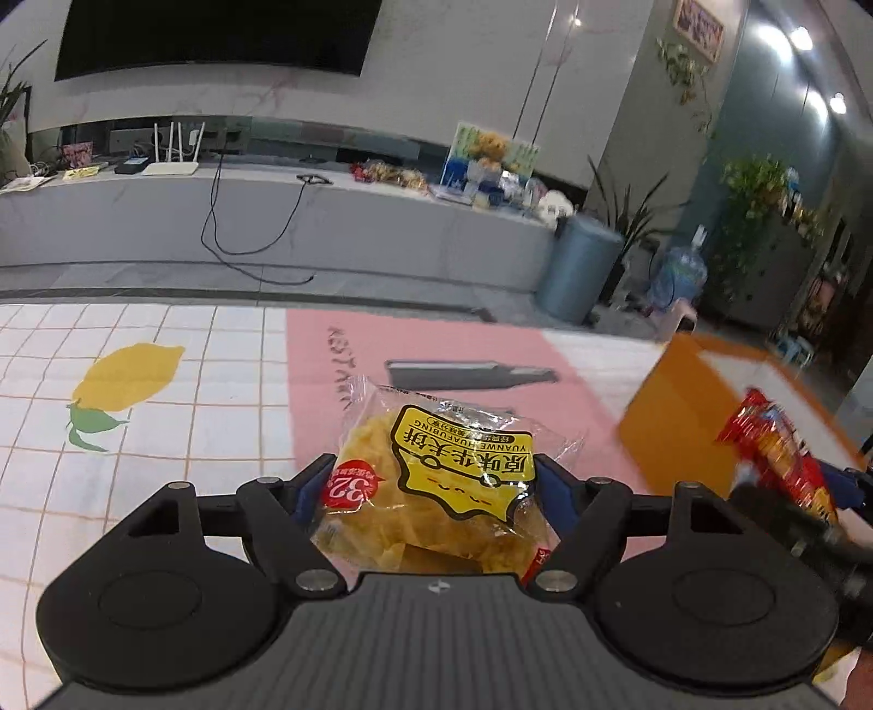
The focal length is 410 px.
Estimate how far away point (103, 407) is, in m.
0.213
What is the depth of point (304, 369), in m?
0.309
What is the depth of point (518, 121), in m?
1.448
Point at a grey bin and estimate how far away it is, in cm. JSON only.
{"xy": [586, 250], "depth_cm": 139.5}
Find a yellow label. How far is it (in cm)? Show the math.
Location: (474, 472)
Opposite edges: (394, 452), (533, 485)
Apparent size = √((533 − 394)² + (485 − 452)²) = 143 px
Real size ≈ 4.6 cm
Depth = focal length × real size / apparent size = 410 × 4.6 / 143 = 13.2 cm
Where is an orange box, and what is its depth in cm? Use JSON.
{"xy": [671, 425], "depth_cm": 28.4}
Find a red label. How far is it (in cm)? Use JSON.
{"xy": [353, 481], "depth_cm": 11.7}
